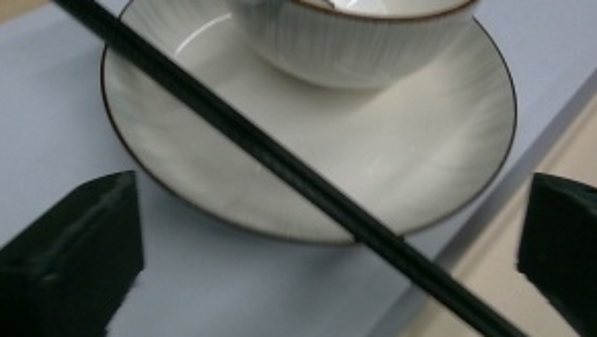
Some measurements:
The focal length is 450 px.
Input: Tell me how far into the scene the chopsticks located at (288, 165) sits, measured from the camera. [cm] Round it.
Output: 15
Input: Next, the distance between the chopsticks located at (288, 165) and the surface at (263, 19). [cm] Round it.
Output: 5
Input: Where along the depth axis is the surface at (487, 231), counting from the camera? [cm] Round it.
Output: 19
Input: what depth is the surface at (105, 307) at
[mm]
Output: 77
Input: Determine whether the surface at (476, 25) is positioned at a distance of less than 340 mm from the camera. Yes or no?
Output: yes
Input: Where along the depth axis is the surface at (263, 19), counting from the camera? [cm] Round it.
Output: 16
